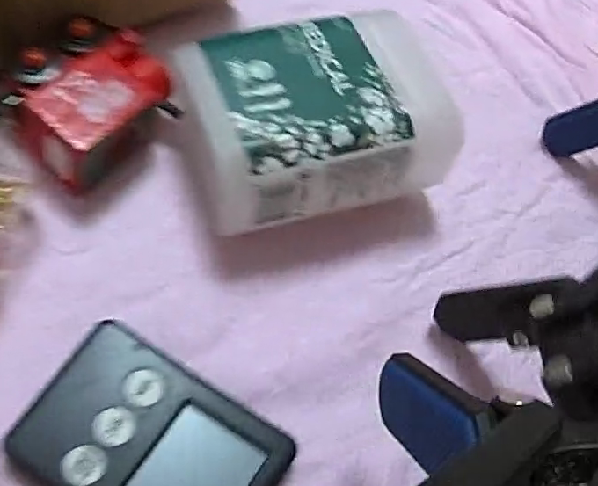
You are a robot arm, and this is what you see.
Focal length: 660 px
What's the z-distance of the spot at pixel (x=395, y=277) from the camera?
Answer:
22 cm
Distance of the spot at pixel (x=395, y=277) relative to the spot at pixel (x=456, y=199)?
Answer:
4 cm
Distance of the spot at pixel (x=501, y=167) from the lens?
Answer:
25 cm
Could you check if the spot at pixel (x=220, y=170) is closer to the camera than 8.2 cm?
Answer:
no
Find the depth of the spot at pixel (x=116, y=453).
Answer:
16 cm
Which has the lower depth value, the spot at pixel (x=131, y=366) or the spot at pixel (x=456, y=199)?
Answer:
the spot at pixel (x=131, y=366)
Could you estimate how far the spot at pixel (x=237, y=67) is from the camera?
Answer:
20 cm
